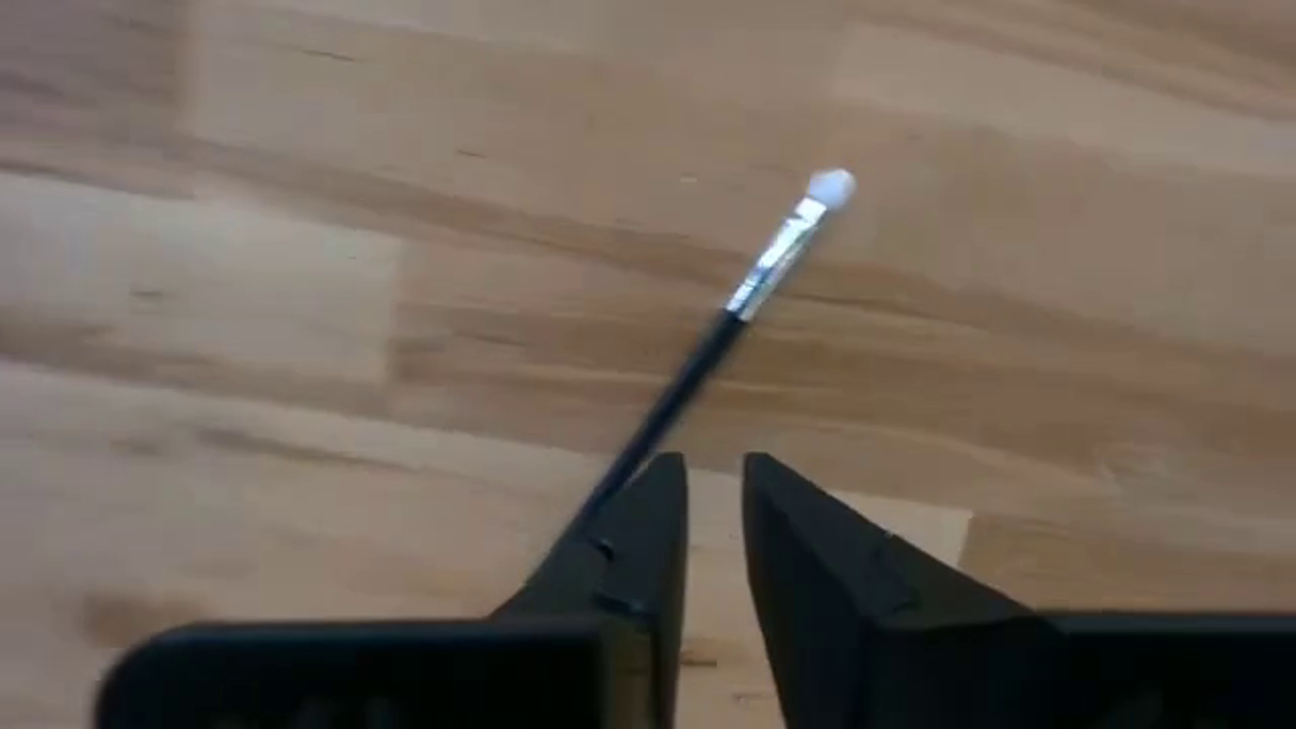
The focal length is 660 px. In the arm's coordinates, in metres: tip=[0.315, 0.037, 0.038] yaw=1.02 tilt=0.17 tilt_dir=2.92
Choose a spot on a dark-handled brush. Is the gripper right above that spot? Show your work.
Dark-handled brush: at (719, 335)
Going straight down, the gripper lands at: (715, 398)
Error right in the image ≈ 0.000 m
Error up in the image ≈ 0.015 m
Image right, in the arm's axes = (cos(yaw), sin(yaw)) = (cos(1.02), sin(1.02)) = (0.523, 0.852)
Image up, in the arm's axes = (-sin(yaw), cos(yaw)) = (-0.852, 0.523)
Move = error right × image right + error up × image up = 0.000 × (0.523, 0.852) + 0.015 × (-0.852, 0.523) = (-0.013, 0.008) m
New position = tip + move = (0.315, 0.037) + (-0.013, 0.008) = (0.302, 0.045) m
Distance to move = √((-0.013)² + 0.008²) = 0.015 m
Lined up (within 0.02 m)? 0.015 < 0.02, so yes
